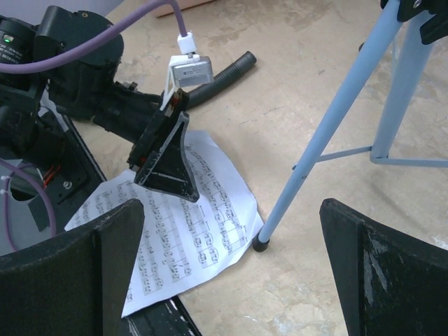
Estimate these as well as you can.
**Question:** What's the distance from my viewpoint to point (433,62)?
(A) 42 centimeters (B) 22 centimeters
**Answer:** A

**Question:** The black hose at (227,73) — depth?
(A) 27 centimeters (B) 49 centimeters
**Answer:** B

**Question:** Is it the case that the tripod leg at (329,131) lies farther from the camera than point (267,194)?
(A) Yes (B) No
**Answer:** B

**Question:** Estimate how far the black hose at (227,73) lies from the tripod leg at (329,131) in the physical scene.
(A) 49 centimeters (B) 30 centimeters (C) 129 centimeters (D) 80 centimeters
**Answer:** B

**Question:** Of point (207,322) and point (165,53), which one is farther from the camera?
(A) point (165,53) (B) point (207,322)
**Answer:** A

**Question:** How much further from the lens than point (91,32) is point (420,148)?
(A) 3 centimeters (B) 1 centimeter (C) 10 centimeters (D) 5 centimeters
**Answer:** C

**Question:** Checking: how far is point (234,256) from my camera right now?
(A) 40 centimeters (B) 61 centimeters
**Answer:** A

